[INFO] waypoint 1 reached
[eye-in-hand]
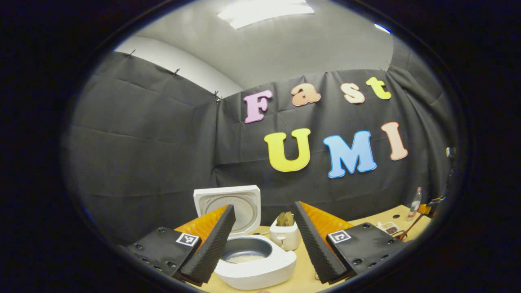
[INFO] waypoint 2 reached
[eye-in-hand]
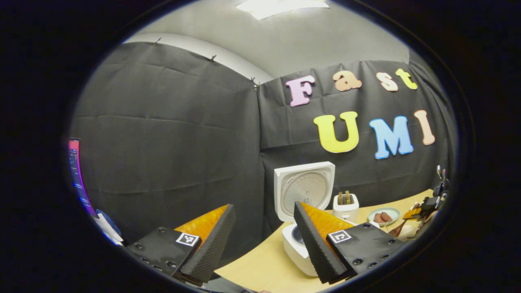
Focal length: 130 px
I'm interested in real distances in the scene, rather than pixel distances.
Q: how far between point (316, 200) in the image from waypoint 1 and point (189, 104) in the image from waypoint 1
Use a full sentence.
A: The distance separating point (316, 200) in the image from waypoint 1 and point (189, 104) in the image from waypoint 1 is roughly 137.5 centimeters.
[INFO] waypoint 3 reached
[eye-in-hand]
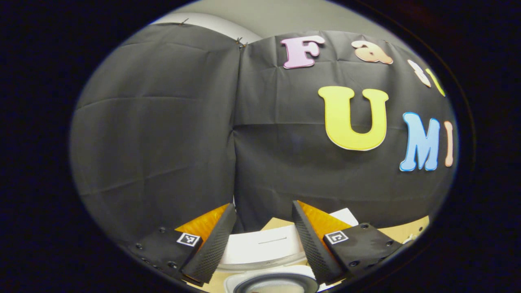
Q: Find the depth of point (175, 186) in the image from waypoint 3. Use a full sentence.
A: The range from the camera to point (175, 186) in the image from waypoint 3 is 54.2 centimeters.
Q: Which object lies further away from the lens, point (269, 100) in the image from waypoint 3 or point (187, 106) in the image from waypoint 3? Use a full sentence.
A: Measured from the camera, the farther of point (269, 100) in the image from waypoint 3 and point (187, 106) in the image from waypoint 3 is point (269, 100) in the image from waypoint 3.
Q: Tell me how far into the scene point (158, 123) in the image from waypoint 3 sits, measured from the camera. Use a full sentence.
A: The estimated depth of point (158, 123) in the image from waypoint 3 from the camera is 44.5 centimeters.
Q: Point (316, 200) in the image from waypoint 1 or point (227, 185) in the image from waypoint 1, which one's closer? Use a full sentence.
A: For point (227, 185) in the image from waypoint 1 versus point (316, 200) in the image from waypoint 1, closer to the camera is point (316, 200) in the image from waypoint 1.
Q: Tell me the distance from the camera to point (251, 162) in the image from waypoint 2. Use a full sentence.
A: The camera sees point (251, 162) in the image from waypoint 2 at a depth of 113.0 centimeters.
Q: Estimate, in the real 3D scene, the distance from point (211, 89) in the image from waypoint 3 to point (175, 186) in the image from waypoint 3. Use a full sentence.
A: Point (175, 186) in the image from waypoint 3 lies at a distance from point (211, 89) in the image from waypoint 3 of about 64.5 centimeters.
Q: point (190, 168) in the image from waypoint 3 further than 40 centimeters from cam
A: Yes.
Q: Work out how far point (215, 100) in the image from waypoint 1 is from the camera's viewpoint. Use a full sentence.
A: From where the picture was taken, point (215, 100) in the image from waypoint 1 is about 137.8 centimeters away.
